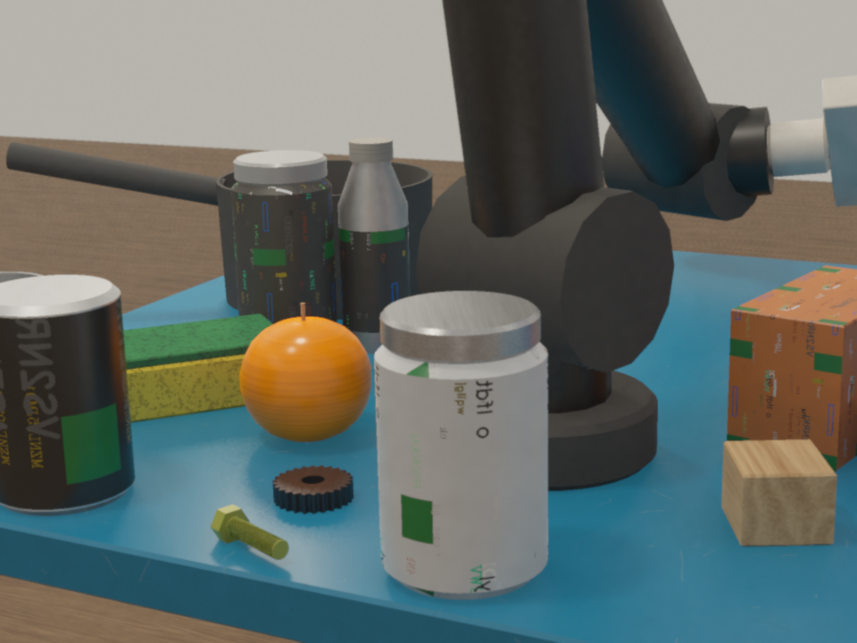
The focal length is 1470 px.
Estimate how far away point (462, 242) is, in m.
0.772
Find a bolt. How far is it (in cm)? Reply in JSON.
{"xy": [246, 532], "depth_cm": 69.4}
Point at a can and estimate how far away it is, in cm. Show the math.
Location: (62, 396)
Endpoints: (67, 275), (67, 513)
Size in the image = 513 - 275 = 238 px
Physical size ~ 12.4 cm
Depth = focal length * physical size / size in the image = 1470 * 12.4 / 238 = 76.6 cm
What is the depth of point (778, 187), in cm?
513.5
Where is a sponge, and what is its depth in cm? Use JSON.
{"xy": [187, 366], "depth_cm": 88.8}
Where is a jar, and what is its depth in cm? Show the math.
Location: (284, 235)
Endpoints: (234, 239), (333, 235)
Size in the image = sqrt((333 - 234)**2 + (239 - 235)**2) = 99 px
Physical size ~ 6.6 cm
Depth = focal length * physical size / size in the image = 1470 * 6.6 / 99 = 98.0 cm
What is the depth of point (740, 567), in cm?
67.0
